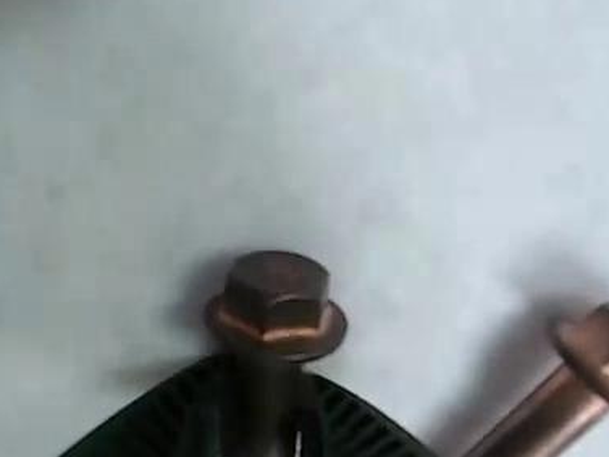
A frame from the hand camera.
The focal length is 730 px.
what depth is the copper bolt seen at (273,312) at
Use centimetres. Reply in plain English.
From where the picture was taken, the copper bolt seen at (273,312) is about 10.8 centimetres away.
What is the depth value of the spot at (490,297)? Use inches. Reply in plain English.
The spot at (490,297) is at a depth of 4.7 inches.
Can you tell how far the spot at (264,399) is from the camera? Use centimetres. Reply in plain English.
The z-distance from the camera to the spot at (264,399) is 11.9 centimetres.
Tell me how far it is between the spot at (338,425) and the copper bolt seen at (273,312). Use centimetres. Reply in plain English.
The segment joining the spot at (338,425) and the copper bolt seen at (273,312) has a length of 2.0 centimetres.
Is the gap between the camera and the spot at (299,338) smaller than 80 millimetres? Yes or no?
no
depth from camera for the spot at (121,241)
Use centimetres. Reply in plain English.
From the lens, the spot at (121,241) is about 11.3 centimetres away.
